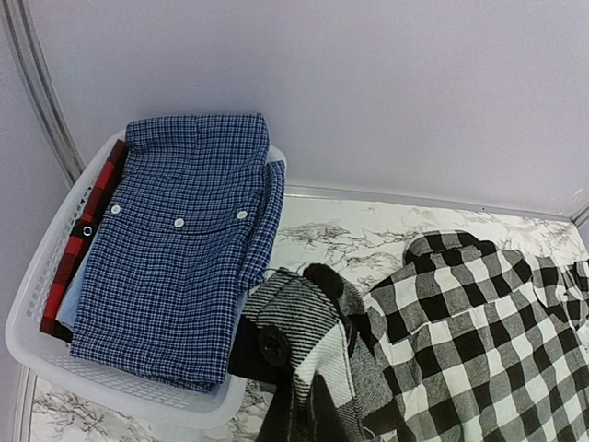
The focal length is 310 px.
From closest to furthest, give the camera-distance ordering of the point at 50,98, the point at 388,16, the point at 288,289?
the point at 288,289 → the point at 388,16 → the point at 50,98

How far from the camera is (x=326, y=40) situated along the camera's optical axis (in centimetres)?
32.4

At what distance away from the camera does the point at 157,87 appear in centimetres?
35.9

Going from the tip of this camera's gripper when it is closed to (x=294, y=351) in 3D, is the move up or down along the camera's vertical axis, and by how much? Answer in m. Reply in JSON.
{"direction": "up", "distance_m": 0.019}

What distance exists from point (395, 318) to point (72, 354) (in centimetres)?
40.5

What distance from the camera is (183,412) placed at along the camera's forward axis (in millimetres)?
215

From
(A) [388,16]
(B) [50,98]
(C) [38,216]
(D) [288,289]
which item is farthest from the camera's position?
(C) [38,216]

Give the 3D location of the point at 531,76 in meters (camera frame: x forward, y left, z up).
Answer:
(0.339, -0.347, 0.225)

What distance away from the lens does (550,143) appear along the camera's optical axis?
439 millimetres

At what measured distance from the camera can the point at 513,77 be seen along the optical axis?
0.346 metres

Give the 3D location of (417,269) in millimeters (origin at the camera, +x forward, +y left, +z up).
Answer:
(430, -171, -62)

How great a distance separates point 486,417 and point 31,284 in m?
0.587

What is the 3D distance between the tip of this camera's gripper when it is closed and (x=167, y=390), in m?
0.238

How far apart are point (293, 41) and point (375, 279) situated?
33.8 centimetres

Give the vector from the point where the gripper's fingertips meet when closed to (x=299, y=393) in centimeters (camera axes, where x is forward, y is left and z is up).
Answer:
(-1.6, 0.1, 0.8)

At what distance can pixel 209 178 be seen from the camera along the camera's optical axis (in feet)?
1.269

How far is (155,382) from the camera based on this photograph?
27.1cm

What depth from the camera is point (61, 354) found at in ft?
0.838

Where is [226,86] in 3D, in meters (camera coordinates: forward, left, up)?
(0.370, 0.096, 0.184)

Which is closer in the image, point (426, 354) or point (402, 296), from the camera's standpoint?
point (426, 354)

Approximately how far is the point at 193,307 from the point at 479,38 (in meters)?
0.471

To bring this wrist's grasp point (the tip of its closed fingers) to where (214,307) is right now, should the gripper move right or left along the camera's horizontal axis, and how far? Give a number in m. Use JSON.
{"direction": "left", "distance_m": 0.081}

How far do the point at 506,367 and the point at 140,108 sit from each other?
0.665 m

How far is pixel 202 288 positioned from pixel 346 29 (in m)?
0.333

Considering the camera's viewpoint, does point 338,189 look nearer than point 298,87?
No

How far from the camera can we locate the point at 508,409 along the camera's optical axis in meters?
0.329

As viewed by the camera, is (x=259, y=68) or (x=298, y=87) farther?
(x=298, y=87)
